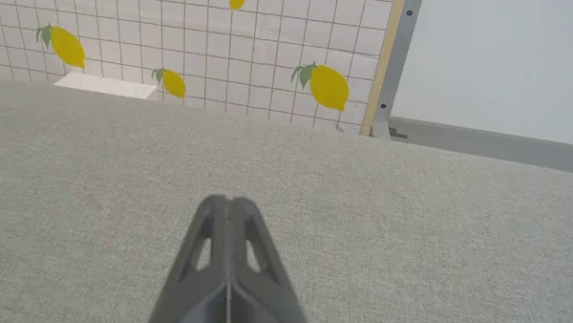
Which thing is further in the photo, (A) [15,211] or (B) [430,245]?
(B) [430,245]

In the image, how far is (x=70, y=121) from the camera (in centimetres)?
43.1

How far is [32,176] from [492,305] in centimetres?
33.5

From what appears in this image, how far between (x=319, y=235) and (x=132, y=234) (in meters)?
0.131

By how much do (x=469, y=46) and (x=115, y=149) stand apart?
911 mm

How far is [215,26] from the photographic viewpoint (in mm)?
945

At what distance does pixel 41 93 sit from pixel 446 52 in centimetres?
88.7

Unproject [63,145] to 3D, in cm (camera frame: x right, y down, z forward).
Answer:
(-19.4, -1.4, 38.9)

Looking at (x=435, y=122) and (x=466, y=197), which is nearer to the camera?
(x=466, y=197)

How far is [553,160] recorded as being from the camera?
1.189 m

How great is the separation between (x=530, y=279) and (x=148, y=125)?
335 mm

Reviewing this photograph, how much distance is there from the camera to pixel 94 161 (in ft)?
1.230

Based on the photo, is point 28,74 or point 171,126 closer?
point 171,126

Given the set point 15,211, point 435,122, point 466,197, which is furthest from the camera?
point 435,122

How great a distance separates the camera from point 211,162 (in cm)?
40.0

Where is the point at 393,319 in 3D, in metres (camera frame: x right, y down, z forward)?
(0.063, 0.094, 0.290)

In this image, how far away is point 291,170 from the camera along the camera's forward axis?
1.344 ft

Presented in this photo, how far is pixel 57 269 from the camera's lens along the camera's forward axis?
275 millimetres

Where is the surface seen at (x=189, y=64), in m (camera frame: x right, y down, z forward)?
(-0.206, -0.208, 0.993)

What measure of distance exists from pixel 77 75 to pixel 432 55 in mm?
800

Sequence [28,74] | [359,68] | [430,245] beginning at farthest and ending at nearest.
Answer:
[28,74]
[359,68]
[430,245]

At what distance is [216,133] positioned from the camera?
0.452 metres

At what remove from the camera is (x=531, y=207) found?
42.3cm
